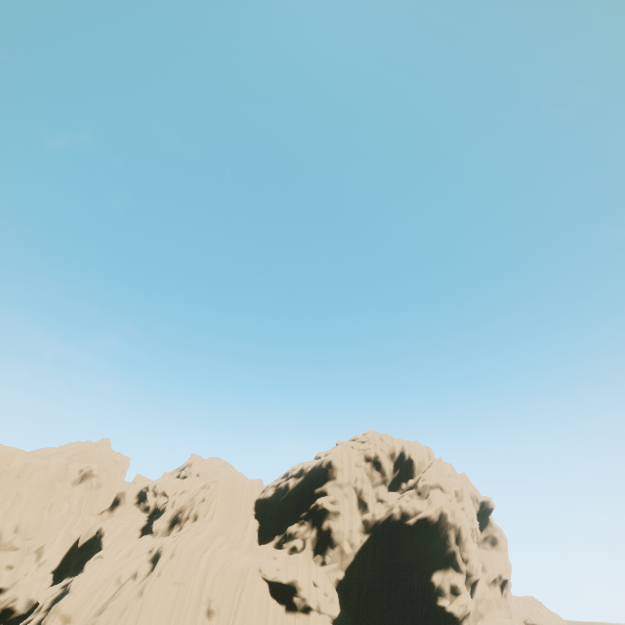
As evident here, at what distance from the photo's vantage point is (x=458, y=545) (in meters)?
46.2

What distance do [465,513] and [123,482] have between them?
62070 mm

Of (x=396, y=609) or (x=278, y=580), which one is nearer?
(x=278, y=580)

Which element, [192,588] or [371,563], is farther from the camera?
[371,563]

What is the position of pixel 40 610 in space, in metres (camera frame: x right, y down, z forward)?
(-28.58, 31.36, 32.84)

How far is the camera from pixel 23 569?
3841 centimetres

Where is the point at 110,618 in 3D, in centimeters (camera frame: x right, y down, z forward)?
(-1826, 2772, 2830)

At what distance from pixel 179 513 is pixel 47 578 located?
1867 centimetres

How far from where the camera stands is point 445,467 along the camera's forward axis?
2060 inches

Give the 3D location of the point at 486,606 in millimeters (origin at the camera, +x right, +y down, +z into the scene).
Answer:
(29233, 49377, 52406)

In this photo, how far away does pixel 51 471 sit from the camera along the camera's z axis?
141 ft

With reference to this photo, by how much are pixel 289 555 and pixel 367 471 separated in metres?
15.7

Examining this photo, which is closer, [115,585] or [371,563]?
[115,585]

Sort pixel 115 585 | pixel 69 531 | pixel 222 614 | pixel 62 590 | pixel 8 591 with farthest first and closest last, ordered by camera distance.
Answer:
pixel 69 531 → pixel 8 591 → pixel 62 590 → pixel 115 585 → pixel 222 614

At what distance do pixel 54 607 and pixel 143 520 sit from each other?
54.0 ft

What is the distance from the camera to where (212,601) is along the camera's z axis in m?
30.5

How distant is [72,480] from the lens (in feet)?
153

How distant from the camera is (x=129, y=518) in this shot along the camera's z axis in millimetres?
47938

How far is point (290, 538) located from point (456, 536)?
24872 millimetres

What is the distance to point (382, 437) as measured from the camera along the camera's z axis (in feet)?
174

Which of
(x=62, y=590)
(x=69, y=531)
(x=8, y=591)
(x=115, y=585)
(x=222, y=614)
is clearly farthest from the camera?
(x=69, y=531)

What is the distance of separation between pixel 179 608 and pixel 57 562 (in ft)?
99.0

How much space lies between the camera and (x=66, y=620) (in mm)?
29891
